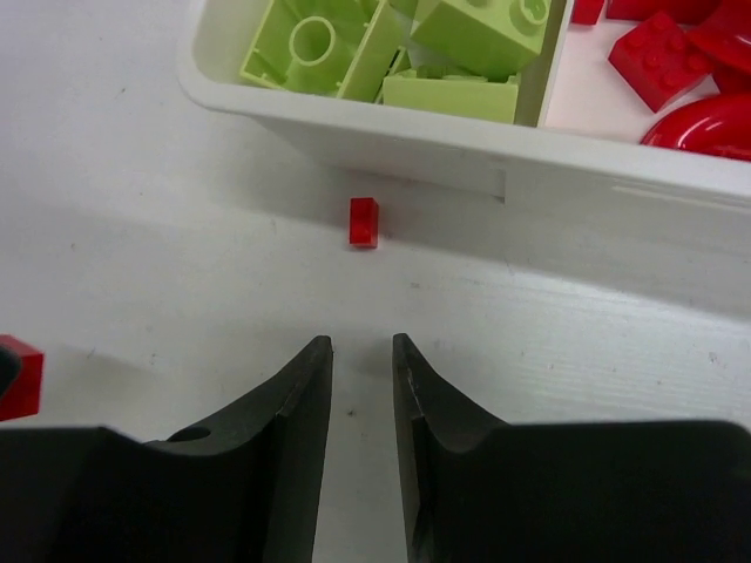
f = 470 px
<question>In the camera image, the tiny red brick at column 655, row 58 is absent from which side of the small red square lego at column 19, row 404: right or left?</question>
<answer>left</answer>
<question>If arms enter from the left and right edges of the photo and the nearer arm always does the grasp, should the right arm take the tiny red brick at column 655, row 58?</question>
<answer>yes</answer>
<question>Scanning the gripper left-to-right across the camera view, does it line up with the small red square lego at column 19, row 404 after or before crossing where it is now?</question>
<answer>before</answer>
